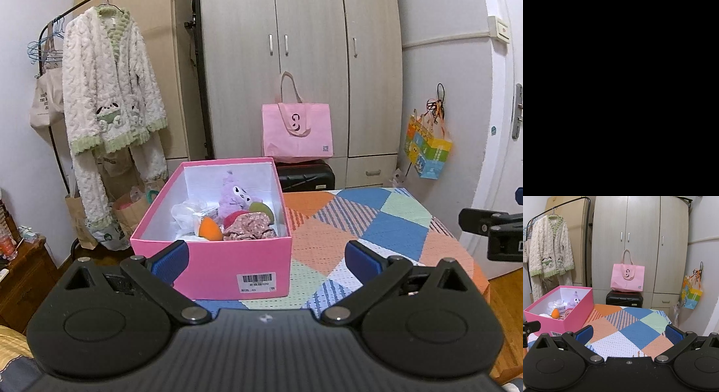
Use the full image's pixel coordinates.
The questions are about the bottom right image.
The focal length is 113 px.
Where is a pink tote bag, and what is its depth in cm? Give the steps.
Position in the image: (627, 278)
Endpoints: (612, 269), (644, 272)
Size in the image = √((644 − 612)² + (272 − 269)²) = 32 px
Real size ≈ 30.6 cm
Distance = focal length × real size / size in the image = 113 × 30.6 / 32 = 108.1 cm
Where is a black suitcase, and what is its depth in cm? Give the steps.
Position in the image: (624, 299)
Endpoints: (606, 297), (642, 300)
Size in the image = √((642 − 606)² + (300 − 297)²) = 36 px
Real size ≈ 34.4 cm
Distance = focal length × real size / size in the image = 113 × 34.4 / 36 = 108.0 cm
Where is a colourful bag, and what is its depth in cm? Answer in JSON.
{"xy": [691, 293], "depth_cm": 80.3}
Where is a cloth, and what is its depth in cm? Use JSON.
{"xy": [630, 329], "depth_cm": 43.2}
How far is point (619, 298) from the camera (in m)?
1.033
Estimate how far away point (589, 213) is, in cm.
103.7
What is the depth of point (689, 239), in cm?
100.5
